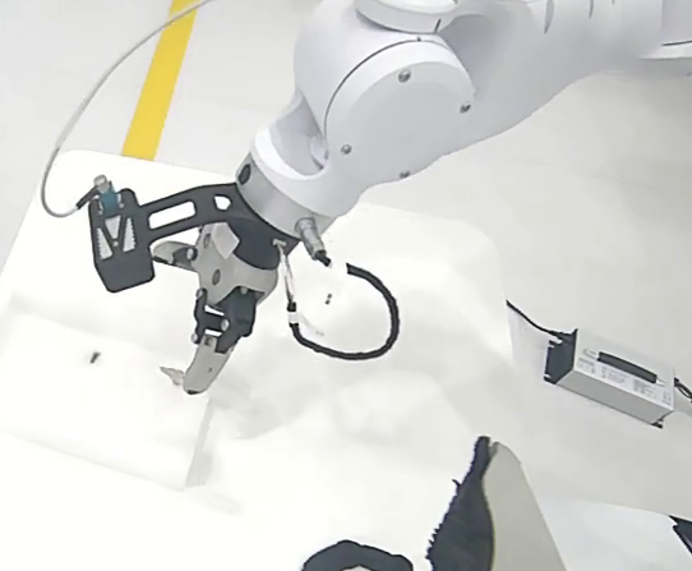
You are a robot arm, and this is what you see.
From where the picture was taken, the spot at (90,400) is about 560 mm away.
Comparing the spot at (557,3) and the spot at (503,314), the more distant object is the spot at (503,314).
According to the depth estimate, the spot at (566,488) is 1491 mm from the camera.
